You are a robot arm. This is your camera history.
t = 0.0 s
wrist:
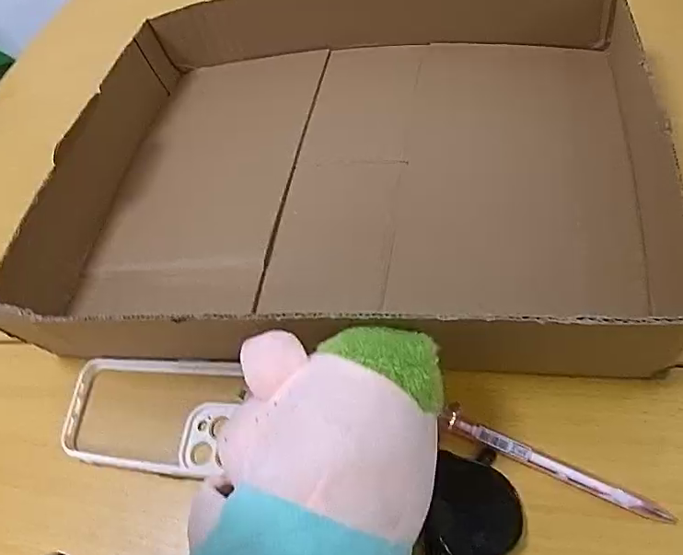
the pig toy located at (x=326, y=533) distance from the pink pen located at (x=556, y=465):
13.2 cm
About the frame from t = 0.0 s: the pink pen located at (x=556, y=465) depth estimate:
26.1 cm
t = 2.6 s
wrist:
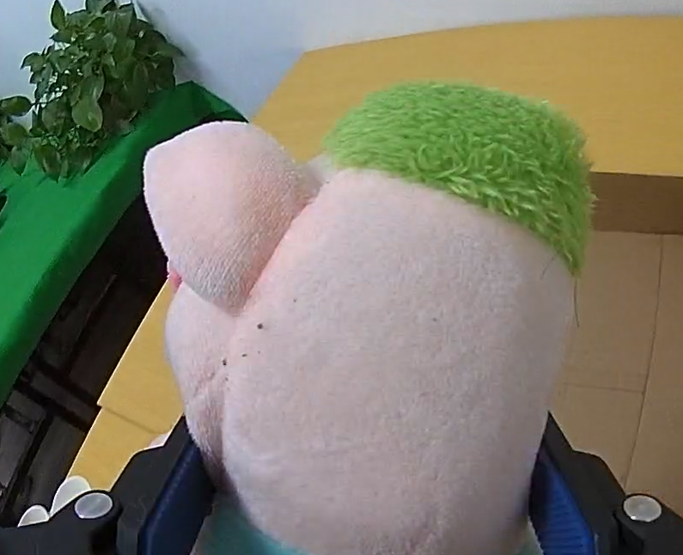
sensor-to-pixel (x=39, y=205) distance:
119.2 cm
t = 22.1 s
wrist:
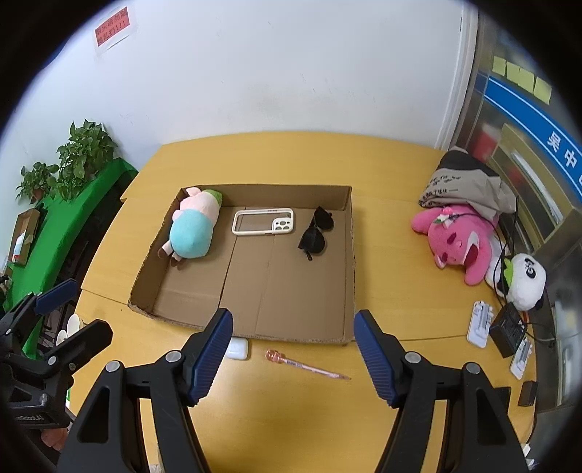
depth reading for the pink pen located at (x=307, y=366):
35.2 cm
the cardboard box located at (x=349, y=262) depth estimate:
43.0 cm
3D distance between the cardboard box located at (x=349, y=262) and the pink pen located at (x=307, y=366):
21.2 cm
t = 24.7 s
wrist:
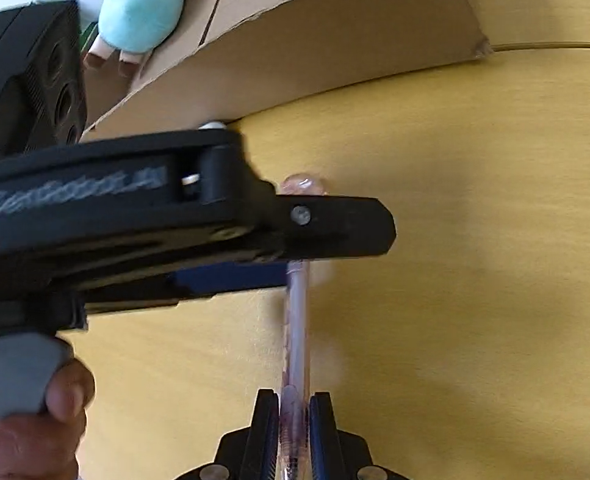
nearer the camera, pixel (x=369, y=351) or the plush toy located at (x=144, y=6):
Pixel (x=369, y=351)
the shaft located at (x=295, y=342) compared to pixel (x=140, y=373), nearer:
The shaft located at (x=295, y=342)
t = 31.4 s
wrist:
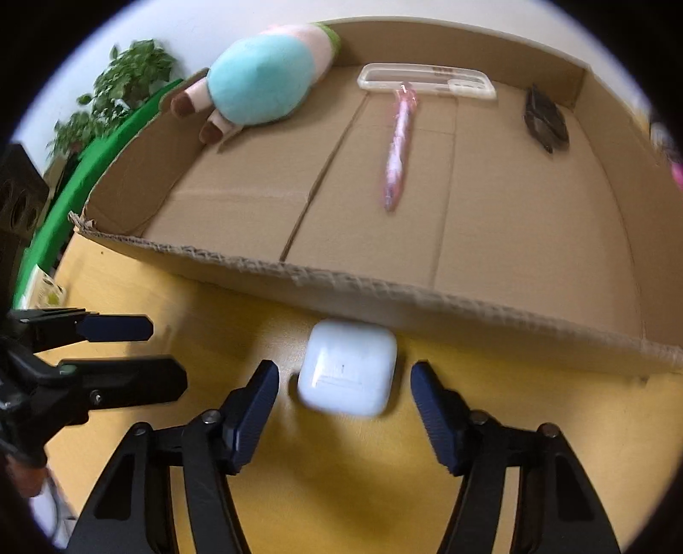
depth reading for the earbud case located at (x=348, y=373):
10.4 cm
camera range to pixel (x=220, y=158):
19.8 cm
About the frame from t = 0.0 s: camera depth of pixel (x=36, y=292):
38.5 cm
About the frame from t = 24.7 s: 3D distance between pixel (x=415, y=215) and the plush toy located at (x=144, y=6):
39.8 cm
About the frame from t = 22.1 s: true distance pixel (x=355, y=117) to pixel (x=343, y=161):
24.2 cm
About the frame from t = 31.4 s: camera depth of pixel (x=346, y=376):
10.4 cm
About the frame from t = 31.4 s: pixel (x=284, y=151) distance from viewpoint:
18.0 cm
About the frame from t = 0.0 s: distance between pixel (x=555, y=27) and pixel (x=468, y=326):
35.1 cm
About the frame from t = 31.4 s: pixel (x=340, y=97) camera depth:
21.0 cm
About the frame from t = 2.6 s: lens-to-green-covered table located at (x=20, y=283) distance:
97.5 cm
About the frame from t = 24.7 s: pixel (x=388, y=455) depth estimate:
14.4 cm
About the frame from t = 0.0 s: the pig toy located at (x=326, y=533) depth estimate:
19.8 cm
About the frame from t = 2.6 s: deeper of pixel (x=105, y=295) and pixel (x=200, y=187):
Pixel (x=105, y=295)
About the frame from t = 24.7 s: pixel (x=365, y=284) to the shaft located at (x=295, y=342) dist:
5.9 cm
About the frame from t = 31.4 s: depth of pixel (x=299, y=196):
15.4 cm
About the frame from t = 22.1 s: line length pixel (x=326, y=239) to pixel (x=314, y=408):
35.2 cm
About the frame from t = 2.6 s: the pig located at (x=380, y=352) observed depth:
8.4 cm
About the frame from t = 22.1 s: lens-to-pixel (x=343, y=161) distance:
68.1 cm
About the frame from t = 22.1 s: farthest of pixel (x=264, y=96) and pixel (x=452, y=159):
Pixel (x=264, y=96)
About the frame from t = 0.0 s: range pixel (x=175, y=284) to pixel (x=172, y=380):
7.4 cm
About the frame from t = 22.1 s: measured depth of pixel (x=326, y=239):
50.2 cm
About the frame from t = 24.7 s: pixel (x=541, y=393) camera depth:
11.3 cm
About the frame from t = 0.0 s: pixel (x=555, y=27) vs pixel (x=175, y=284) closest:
Pixel (x=175, y=284)
